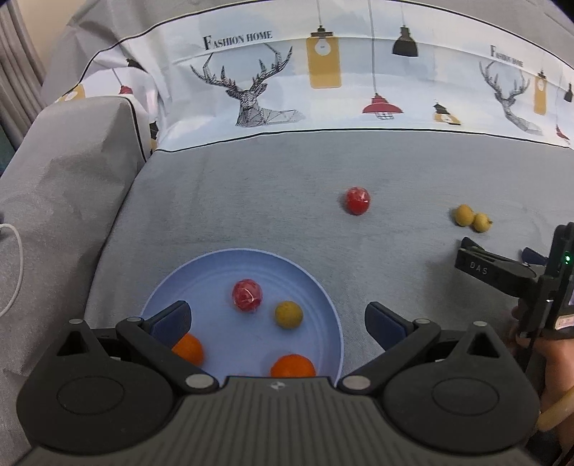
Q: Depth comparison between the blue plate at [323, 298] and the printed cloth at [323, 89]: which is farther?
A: printed cloth
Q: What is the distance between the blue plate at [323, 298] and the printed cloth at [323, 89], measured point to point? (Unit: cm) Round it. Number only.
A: 40
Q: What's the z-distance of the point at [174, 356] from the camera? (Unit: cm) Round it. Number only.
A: 7
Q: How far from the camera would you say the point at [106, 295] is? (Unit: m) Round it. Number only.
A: 0.26
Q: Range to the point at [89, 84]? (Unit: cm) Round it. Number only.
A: 34
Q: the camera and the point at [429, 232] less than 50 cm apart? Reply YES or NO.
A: YES
